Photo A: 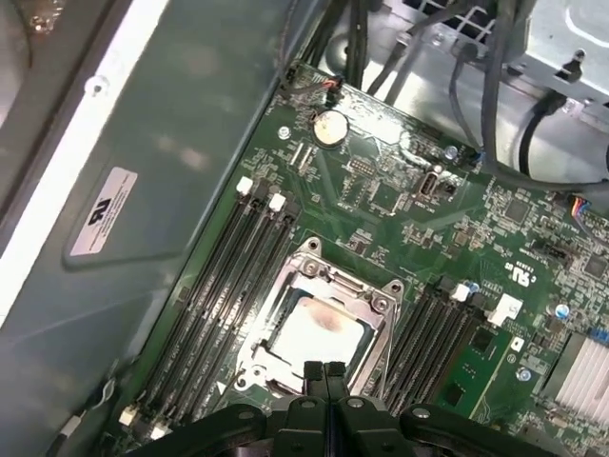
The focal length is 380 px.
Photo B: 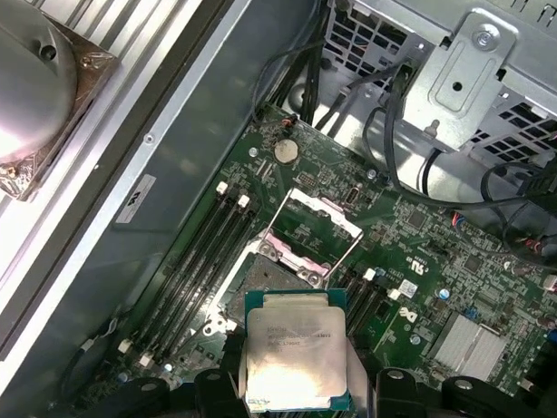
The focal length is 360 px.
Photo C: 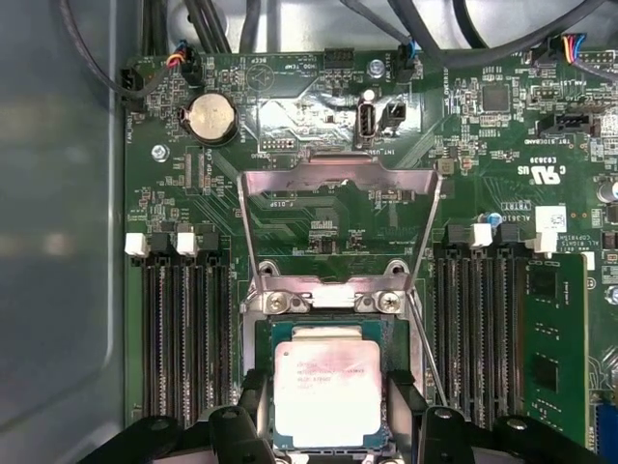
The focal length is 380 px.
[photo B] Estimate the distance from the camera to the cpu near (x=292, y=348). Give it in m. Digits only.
0.154
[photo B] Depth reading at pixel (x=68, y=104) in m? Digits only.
0.317
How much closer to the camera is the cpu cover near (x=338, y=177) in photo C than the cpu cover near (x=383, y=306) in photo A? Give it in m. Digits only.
0.055
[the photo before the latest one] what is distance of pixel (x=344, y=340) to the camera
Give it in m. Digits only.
0.155
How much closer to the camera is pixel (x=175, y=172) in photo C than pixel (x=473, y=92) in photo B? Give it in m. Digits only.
0.056
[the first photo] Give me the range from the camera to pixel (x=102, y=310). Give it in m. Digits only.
0.155
